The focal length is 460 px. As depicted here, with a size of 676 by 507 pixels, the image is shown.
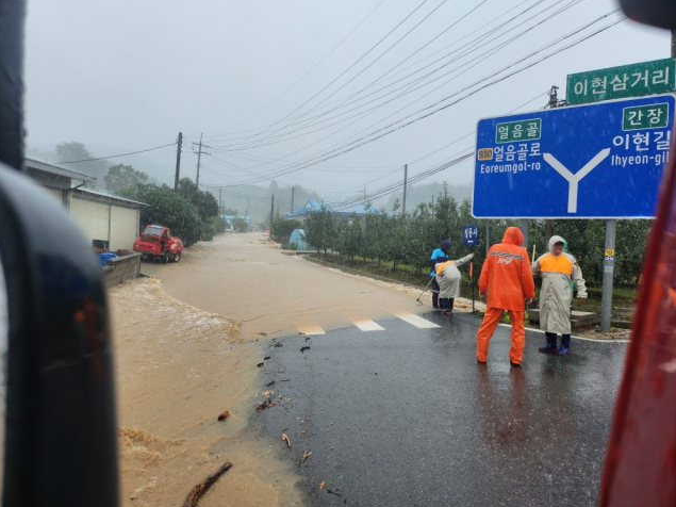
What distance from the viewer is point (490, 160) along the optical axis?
9675mm

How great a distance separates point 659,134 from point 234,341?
7957 mm

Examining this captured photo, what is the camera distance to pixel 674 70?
7795 mm

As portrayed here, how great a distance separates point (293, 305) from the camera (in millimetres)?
11507

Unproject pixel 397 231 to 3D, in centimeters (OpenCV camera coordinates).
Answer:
(280, -103, 2164)

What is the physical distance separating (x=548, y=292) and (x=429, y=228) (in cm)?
1123

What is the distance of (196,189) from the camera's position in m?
36.5

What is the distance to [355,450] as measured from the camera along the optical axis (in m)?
3.65

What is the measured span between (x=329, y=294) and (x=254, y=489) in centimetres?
1033

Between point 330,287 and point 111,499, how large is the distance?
14.6m

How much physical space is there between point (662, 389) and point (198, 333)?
8321mm

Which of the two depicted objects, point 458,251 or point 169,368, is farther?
point 458,251

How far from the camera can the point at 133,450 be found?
381cm

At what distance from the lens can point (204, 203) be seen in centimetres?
3633

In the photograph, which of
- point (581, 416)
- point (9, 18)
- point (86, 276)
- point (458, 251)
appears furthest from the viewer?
point (458, 251)

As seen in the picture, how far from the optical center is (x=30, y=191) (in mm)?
759

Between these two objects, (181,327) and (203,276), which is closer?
(181,327)

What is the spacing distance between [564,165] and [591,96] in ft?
4.59

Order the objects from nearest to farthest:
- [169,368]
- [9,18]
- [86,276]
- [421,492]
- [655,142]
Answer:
[86,276], [9,18], [421,492], [169,368], [655,142]

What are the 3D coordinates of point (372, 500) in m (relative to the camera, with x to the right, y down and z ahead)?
(0.22, 1.58, 2.96)

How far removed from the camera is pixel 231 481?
10.8ft

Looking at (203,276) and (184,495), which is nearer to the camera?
(184,495)

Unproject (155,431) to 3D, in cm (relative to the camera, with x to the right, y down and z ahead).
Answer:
(-165, 162, 419)
